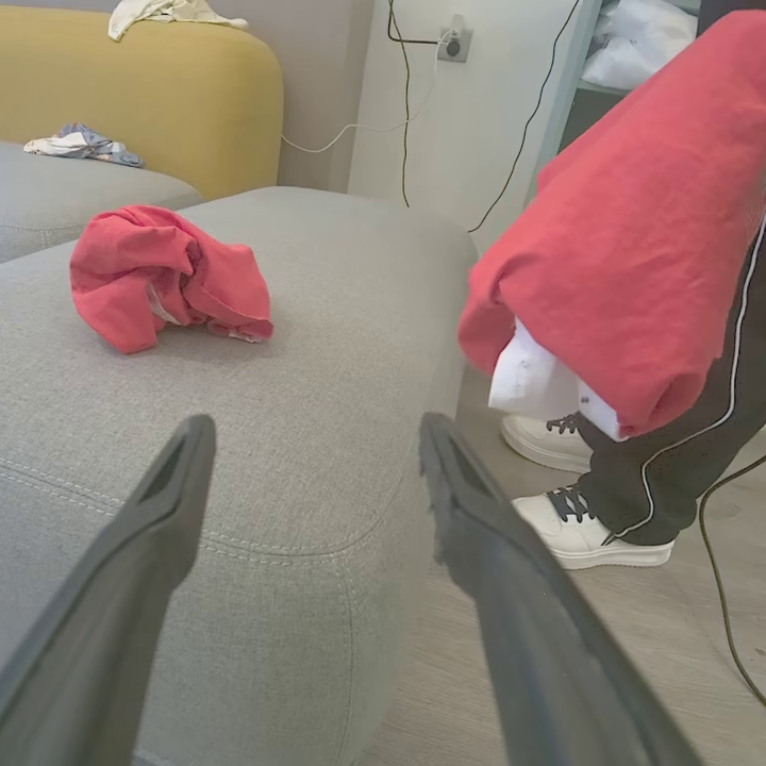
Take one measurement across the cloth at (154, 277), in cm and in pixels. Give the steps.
Actual size ~ 14.2 cm
Opposite edges: (72, 285), (257, 268)
Size in pixels = sqrt((257 - 72)**2 + (285 - 268)**2) = 186 px
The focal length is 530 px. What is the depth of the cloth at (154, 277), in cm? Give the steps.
Distance from the camera = focal length * actual size / size in pixels = 530 * 14.2 / 186 = 40.5 cm
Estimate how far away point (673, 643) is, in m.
0.69
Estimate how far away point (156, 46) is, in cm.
117.6
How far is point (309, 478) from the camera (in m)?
0.34
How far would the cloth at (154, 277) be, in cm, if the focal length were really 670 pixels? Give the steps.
Distance from the camera = focal length * actual size / size in pixels = 670 * 14.2 / 186 = 51.2 cm
